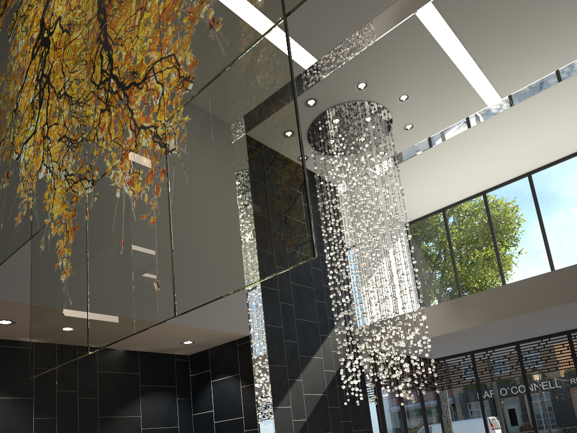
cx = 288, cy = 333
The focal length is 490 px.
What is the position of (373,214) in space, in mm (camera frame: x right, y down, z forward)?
(1152, -1602, 6558)

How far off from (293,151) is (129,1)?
1.03m

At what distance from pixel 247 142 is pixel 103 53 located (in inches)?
36.6

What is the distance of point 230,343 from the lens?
6.56m

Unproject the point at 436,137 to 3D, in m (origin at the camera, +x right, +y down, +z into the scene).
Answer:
(2.41, -3.17, 7.88)

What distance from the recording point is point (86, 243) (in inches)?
62.6

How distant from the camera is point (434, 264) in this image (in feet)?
34.1

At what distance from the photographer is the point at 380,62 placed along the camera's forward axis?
243 inches

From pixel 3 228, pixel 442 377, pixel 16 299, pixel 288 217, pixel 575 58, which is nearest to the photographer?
pixel 288 217

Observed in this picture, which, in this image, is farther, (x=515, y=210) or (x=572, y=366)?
(x=515, y=210)

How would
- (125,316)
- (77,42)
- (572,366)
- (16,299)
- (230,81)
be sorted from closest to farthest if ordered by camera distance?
(230,81)
(125,316)
(77,42)
(16,299)
(572,366)

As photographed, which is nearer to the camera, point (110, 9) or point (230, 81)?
point (230, 81)

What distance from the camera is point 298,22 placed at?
546 centimetres

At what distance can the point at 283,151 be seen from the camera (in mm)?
1023

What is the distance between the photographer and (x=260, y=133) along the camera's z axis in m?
1.08

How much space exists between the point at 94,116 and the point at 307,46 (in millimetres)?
5032

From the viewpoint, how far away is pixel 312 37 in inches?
224

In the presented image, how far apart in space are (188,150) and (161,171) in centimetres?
12

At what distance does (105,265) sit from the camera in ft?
4.88

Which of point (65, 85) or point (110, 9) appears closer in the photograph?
point (110, 9)

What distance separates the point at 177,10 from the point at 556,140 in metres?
8.85

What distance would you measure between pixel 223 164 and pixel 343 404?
21.7ft

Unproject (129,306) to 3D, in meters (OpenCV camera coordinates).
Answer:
(-0.45, -0.08, 1.37)
